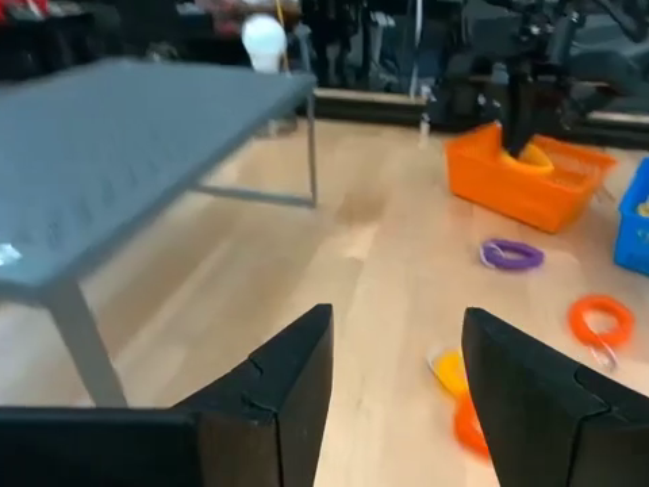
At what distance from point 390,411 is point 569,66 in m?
0.357

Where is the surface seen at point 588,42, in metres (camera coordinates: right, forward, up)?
(0.253, 0.400, 0.192)

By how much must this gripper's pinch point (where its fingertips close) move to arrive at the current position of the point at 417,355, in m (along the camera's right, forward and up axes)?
(0.046, 0.187, -0.056)

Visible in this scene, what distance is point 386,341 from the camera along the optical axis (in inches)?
12.13

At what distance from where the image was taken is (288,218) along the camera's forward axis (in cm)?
47.6

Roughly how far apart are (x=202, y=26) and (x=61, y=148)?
6.893 feet

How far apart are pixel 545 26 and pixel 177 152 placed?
0.345 m

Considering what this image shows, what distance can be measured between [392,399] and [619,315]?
0.642 ft

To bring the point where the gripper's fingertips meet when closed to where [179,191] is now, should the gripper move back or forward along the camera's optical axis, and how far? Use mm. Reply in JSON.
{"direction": "forward", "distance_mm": 119}

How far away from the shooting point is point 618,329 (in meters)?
0.303

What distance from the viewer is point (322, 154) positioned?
0.626 meters

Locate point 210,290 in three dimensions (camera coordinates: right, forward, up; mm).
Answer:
(-95, 374, -39)

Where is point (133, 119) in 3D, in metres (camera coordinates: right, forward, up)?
(-0.130, 0.307, 0.084)

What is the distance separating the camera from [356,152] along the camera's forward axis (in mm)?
632

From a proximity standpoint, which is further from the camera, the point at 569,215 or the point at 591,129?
the point at 591,129

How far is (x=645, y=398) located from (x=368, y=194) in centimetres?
46.3

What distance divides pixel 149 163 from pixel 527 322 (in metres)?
0.278

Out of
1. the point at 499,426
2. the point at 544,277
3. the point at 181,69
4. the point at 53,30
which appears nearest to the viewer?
the point at 499,426

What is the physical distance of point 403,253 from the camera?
0.408m

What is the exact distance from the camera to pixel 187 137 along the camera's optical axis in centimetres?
27.6

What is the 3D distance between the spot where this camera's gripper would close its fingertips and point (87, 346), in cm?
14.0

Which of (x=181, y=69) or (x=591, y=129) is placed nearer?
(x=181, y=69)

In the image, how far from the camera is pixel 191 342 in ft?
1.051

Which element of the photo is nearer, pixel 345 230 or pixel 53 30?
pixel 345 230

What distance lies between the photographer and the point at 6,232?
0.600 ft

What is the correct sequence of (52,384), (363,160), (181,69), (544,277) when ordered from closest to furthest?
(52,384), (544,277), (181,69), (363,160)

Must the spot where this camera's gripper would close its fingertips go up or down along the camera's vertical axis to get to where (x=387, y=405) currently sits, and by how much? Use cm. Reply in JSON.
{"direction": "down", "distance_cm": 7.8}
